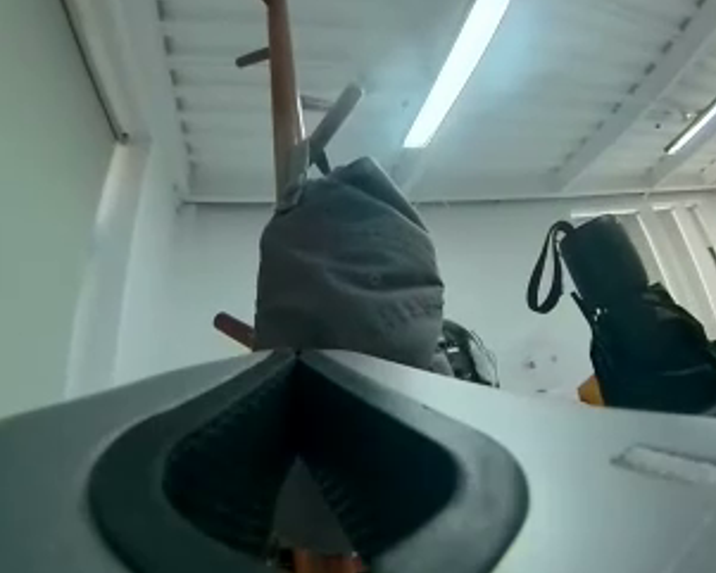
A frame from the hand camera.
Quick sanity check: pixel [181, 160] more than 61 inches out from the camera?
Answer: Yes.
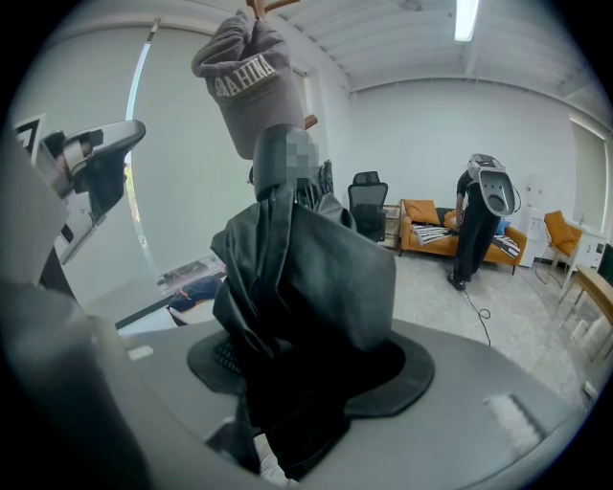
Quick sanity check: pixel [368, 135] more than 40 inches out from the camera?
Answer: Yes.
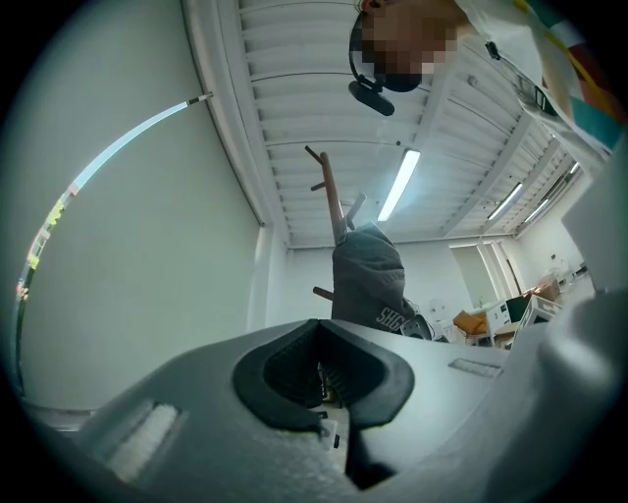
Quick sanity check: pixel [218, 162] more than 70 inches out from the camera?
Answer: No.
